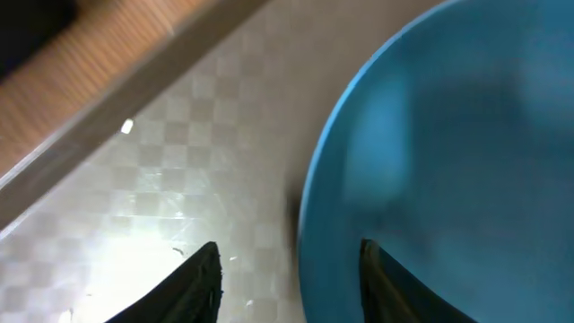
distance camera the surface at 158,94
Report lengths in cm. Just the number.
15
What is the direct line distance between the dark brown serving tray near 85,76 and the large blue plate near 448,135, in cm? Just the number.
19
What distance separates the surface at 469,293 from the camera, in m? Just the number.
0.14
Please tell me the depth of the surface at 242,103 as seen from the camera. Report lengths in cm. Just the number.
15
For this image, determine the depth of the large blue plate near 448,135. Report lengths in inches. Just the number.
6
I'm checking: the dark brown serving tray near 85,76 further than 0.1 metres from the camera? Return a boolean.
True
